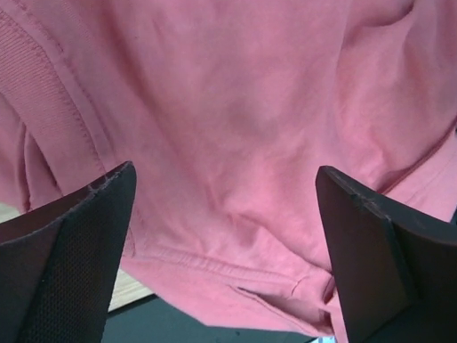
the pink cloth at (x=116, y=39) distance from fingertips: 8.6 centimetres
